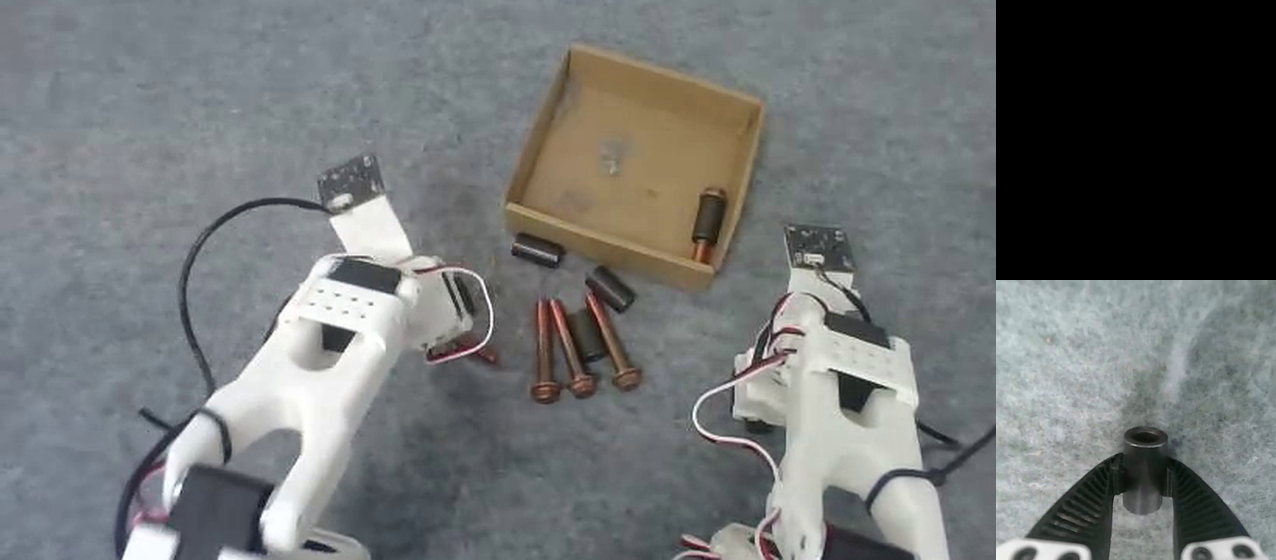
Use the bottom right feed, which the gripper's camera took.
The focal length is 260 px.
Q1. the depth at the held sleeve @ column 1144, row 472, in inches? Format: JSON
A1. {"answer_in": 4.3}

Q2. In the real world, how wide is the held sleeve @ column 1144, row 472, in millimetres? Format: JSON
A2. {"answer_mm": 18}

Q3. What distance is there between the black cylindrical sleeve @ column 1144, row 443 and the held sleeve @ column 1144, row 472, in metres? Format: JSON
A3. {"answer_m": 0.013}

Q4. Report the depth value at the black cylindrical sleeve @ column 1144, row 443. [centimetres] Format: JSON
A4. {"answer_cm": 10.6}

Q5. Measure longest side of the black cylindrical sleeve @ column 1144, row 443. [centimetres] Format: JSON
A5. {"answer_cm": 3.9}

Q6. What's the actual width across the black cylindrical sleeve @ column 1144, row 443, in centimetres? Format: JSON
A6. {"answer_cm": 1.7}

